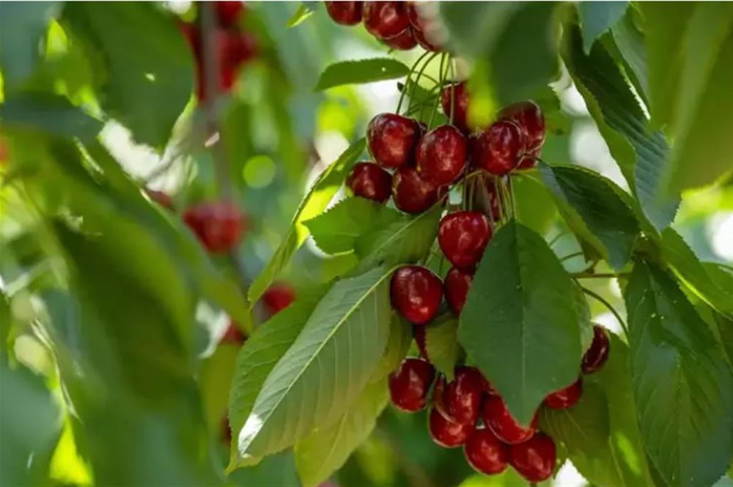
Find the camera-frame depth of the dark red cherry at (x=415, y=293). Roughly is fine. 764 millimetres.
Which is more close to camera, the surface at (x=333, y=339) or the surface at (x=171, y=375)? The surface at (x=333, y=339).
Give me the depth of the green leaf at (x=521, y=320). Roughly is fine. 718 millimetres.
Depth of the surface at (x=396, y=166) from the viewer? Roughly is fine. 798 millimetres.
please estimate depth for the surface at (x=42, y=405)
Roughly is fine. 816 millimetres.
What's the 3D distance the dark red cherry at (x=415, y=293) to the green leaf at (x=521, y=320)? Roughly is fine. 61 millimetres.
